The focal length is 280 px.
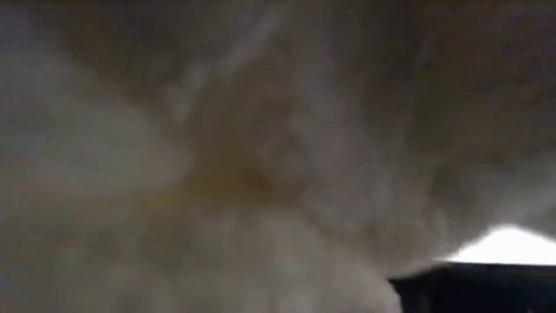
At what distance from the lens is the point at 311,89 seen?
68 millimetres
